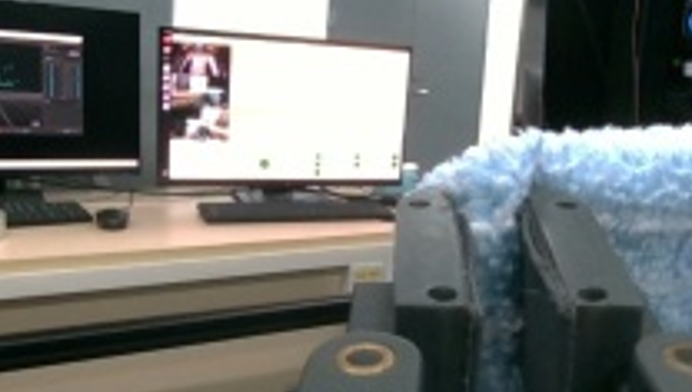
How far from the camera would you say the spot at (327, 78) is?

Around 176 cm

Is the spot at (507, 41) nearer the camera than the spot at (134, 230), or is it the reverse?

The spot at (134, 230)

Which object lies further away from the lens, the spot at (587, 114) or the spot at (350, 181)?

The spot at (350, 181)

